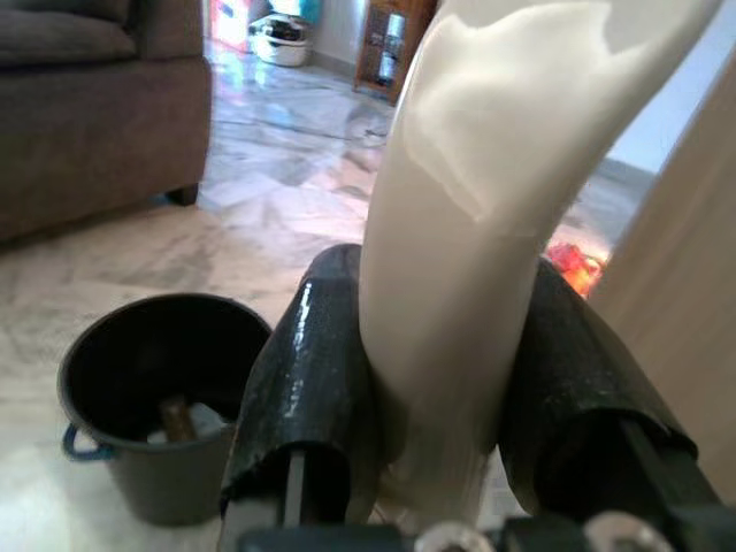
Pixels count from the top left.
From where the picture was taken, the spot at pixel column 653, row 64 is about 7.0cm away.
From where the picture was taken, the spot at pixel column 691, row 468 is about 7.7cm away.
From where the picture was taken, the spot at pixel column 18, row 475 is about 81.5cm away.
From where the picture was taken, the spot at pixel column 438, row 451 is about 6.6cm away.
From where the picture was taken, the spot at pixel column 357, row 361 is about 6.0cm away.
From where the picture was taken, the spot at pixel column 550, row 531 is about 7.2cm away.
